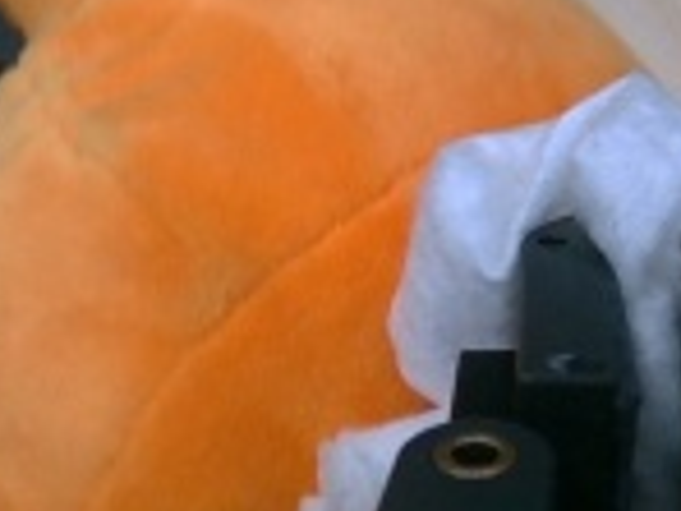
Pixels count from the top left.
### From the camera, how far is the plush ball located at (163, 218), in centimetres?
Roughly 12.1 centimetres from the viewpoint.

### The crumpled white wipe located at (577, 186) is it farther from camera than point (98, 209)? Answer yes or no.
no

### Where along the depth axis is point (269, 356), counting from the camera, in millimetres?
The camera is 96 millimetres from point (269, 356).

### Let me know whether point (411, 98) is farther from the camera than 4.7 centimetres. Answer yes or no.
yes

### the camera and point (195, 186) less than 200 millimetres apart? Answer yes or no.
yes

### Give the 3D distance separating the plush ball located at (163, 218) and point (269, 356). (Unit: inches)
I'd say 1.3 inches.

